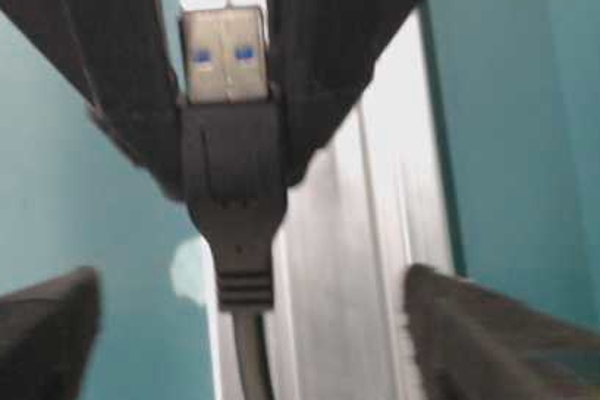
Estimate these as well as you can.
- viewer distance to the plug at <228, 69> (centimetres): 14.7
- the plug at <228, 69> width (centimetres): 1.3
